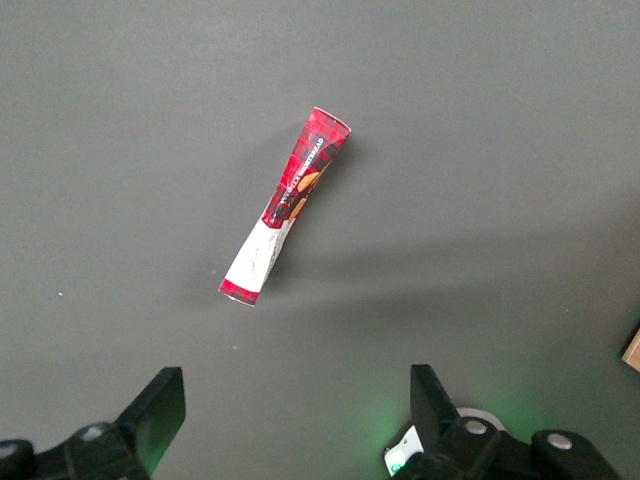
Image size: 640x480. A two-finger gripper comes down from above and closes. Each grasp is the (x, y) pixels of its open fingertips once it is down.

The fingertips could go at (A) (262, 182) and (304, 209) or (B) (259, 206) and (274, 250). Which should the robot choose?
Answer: A

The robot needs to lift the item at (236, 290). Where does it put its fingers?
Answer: [[259, 197], [296, 217]]

